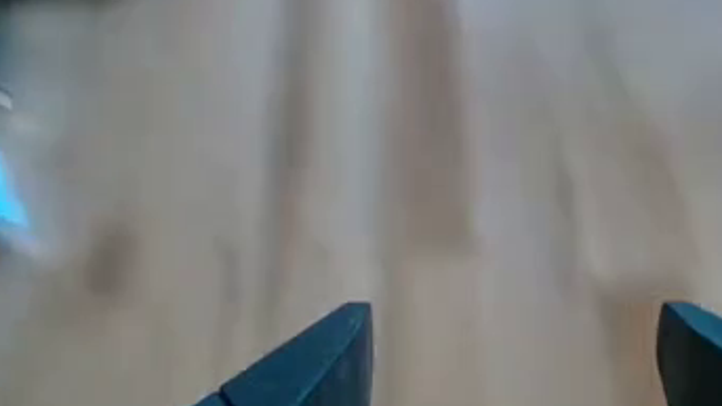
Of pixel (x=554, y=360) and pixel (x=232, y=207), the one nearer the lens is pixel (x=554, y=360).
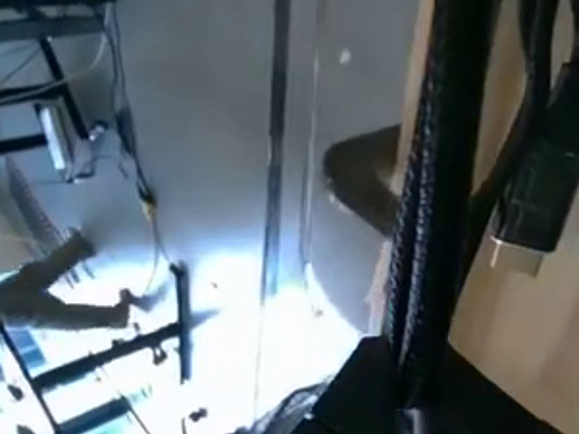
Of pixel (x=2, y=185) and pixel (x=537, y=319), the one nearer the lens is pixel (x=537, y=319).
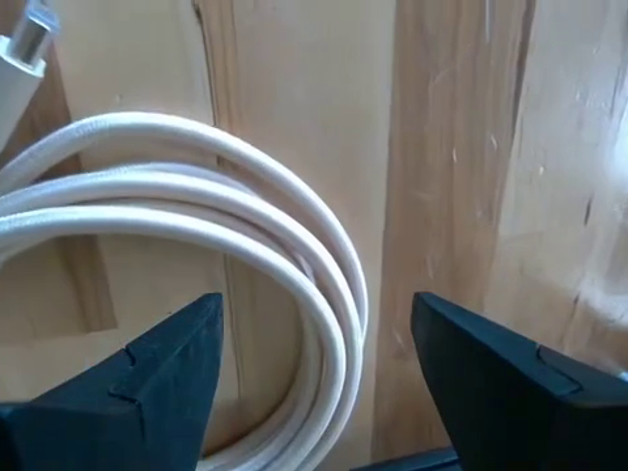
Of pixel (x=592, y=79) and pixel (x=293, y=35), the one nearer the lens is pixel (x=293, y=35).
